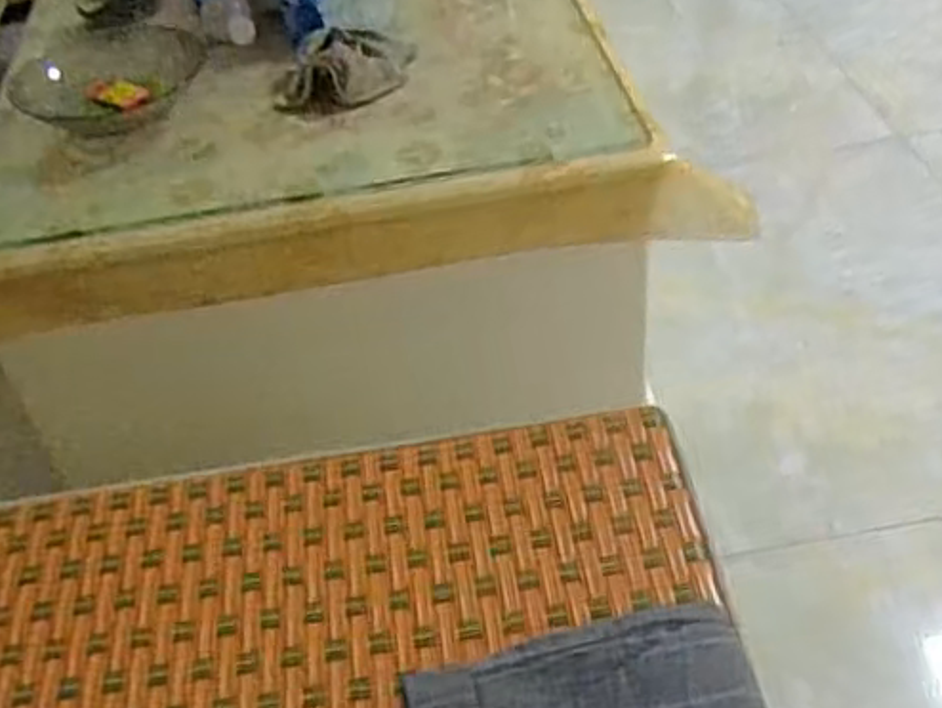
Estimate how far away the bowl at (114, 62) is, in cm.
127.6
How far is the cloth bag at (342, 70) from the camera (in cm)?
126.1
